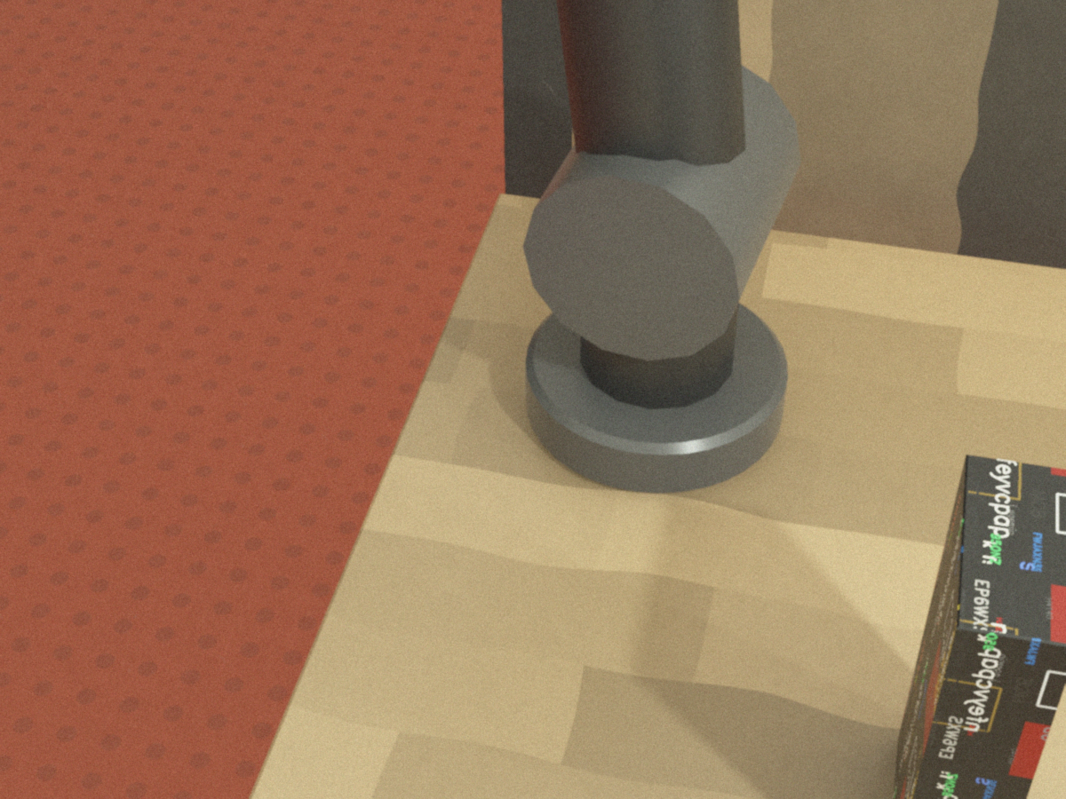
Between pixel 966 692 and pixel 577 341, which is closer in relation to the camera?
pixel 966 692

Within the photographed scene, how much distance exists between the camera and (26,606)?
192.8 centimetres

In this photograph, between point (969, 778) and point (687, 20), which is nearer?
point (969, 778)

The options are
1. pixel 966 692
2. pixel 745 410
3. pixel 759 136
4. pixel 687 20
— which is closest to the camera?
pixel 966 692

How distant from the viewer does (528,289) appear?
975mm

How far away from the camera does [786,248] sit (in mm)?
1002

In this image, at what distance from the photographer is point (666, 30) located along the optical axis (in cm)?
71.0

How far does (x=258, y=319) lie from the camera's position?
2297mm

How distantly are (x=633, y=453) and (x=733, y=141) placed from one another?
164mm

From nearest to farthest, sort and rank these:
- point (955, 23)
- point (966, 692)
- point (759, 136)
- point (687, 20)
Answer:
1. point (966, 692)
2. point (687, 20)
3. point (759, 136)
4. point (955, 23)

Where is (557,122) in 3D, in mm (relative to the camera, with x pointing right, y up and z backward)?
(15, 174, -1065)

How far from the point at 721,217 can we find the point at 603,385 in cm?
13.9

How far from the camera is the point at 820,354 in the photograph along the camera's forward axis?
933 mm

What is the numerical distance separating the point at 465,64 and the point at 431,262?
520mm

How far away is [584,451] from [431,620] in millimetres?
118

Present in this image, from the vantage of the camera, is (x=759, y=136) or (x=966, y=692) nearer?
(x=966, y=692)

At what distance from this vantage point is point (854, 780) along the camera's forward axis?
0.730 meters

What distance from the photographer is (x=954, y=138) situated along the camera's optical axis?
1.008 metres

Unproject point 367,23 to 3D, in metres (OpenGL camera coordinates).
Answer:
(-0.279, 0.634, -2.861)

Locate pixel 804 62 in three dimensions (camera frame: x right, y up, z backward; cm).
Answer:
(15.9, 19.8, -99.7)

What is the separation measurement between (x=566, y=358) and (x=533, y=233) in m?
0.115

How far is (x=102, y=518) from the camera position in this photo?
2.028 metres

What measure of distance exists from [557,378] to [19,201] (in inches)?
71.69
